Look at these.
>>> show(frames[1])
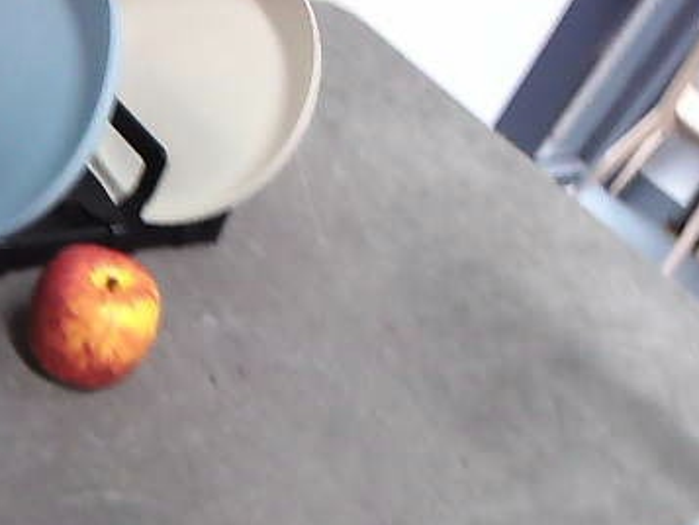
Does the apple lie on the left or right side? Left.
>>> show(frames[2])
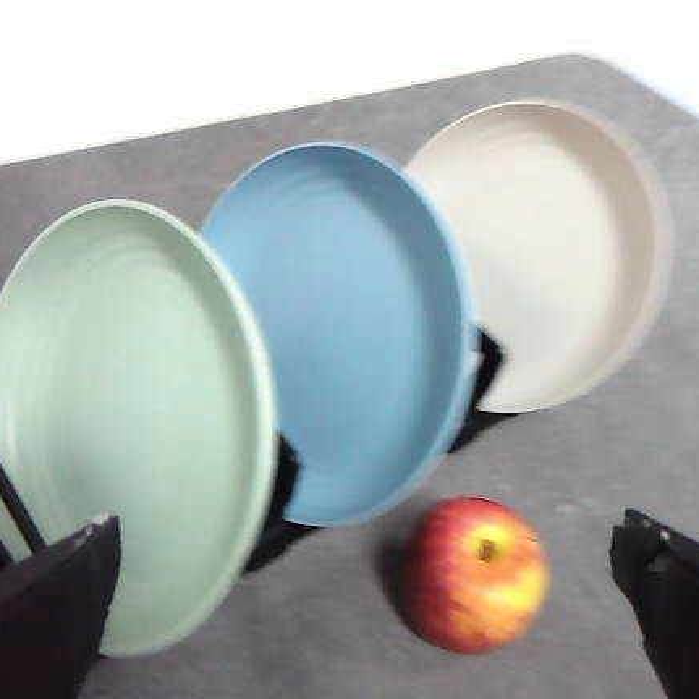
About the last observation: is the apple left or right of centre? Right.
